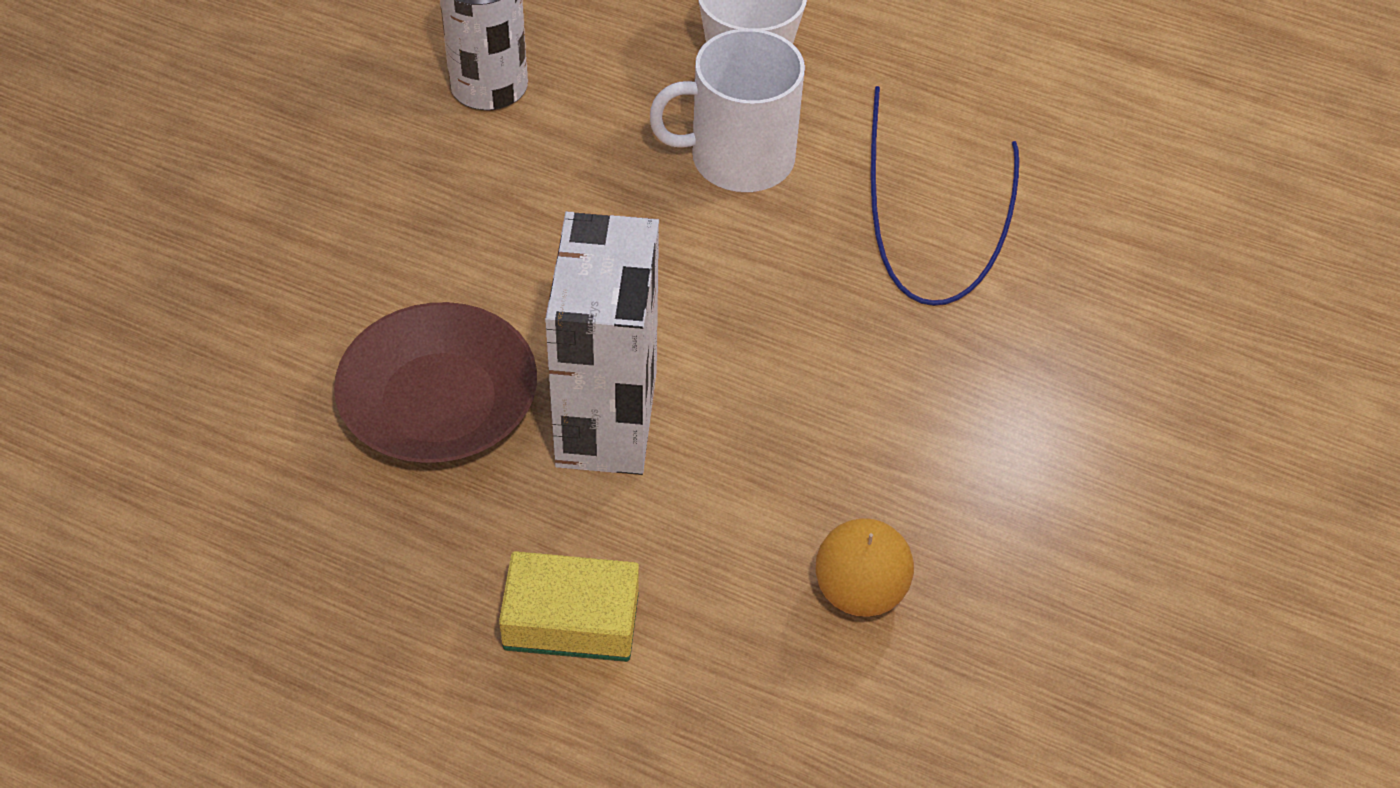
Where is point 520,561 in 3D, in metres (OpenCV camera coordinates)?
(-0.119, 0.111, 1.133)

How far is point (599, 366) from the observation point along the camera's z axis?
3.693ft

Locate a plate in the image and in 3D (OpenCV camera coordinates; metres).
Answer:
[435, 382], at (-0.195, -0.008, 1.263)

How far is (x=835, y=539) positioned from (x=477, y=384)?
30.3cm

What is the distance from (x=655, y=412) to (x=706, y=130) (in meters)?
0.25

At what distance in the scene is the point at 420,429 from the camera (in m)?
1.24

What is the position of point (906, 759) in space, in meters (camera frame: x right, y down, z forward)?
(0.133, 0.235, 1.098)

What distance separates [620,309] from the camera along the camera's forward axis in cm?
109.7

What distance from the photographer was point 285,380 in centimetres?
126.5

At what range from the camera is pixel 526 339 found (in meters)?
1.29

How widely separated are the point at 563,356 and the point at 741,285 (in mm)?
253

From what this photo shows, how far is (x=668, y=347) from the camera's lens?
1294mm

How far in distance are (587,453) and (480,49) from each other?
378 millimetres

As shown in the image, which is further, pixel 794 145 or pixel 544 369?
pixel 794 145

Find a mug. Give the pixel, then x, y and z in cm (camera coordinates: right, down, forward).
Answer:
[737, 127], at (2.9, -20.8, 133.7)

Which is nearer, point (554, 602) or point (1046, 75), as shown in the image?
point (554, 602)

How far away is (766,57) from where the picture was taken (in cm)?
138.2

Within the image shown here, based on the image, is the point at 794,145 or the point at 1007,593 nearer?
the point at 1007,593

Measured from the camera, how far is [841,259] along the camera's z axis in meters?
1.35
